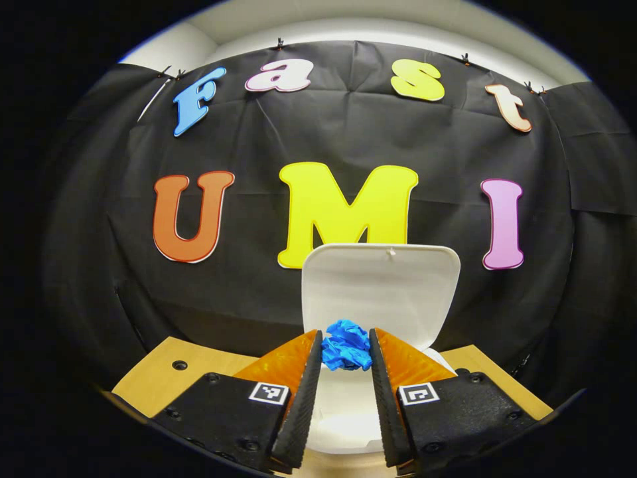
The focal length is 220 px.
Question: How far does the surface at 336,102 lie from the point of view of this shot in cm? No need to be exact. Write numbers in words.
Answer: forty-eight centimetres

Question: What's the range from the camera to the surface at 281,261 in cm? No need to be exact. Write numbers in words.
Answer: fifty-two centimetres

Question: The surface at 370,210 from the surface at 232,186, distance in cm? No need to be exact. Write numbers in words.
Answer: thirty-six centimetres

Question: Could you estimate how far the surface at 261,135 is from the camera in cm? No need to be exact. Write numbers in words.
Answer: forty-nine centimetres

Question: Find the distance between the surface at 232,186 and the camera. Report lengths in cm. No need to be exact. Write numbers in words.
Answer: fifty-one centimetres

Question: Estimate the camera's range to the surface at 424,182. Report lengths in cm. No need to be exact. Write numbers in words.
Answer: forty-six centimetres

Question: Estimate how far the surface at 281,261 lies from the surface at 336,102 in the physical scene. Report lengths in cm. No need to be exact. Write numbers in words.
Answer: fifty-one centimetres

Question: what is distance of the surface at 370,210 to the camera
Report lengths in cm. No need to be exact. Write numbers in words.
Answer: forty-nine centimetres

